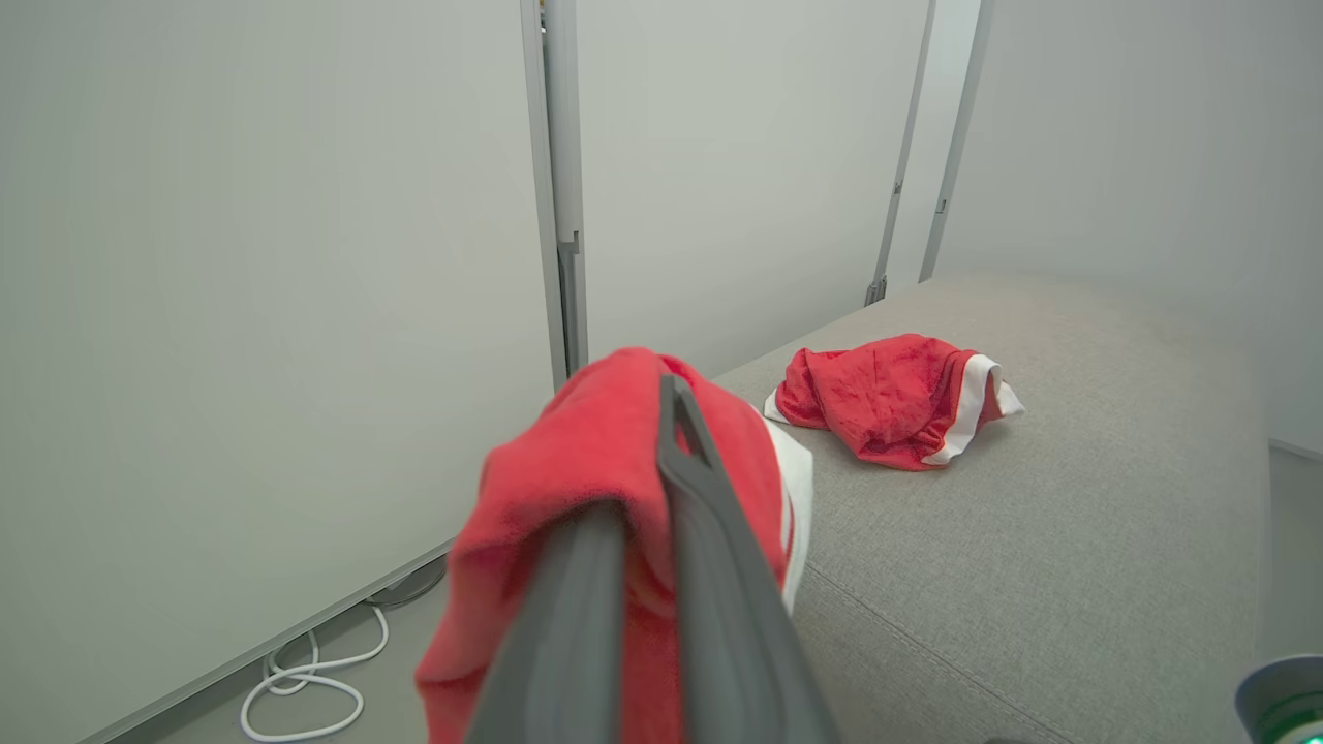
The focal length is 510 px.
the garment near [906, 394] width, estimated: 127 millimeters
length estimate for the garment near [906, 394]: 185 millimeters
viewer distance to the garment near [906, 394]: 451 millimeters
